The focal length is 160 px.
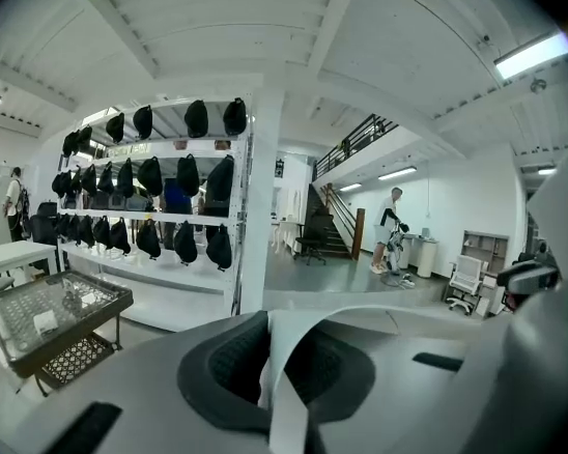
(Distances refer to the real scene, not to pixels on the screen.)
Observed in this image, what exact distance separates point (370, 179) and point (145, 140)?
585.2 cm

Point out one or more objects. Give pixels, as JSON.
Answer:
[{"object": "tablecloth", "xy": [288, 412]}]

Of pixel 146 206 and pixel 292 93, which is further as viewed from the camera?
pixel 292 93

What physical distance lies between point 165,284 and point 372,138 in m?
5.376

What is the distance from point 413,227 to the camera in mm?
3328

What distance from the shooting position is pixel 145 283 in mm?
1390

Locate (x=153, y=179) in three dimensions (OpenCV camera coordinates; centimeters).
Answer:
(-80.1, -31.1, 77.4)

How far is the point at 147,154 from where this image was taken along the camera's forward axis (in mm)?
782

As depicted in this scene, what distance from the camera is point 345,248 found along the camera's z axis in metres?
3.944

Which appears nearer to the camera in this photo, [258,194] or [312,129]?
[258,194]

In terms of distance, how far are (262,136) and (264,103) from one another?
1.259 feet

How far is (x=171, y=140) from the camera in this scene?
1321 mm

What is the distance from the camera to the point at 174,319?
969mm

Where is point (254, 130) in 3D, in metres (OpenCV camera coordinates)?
(-0.261, -0.919, 1.343)

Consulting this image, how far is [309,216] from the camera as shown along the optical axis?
3.444 metres

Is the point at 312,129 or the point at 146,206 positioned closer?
the point at 146,206

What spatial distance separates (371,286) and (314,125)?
23.382 feet

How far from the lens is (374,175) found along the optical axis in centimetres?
443.6
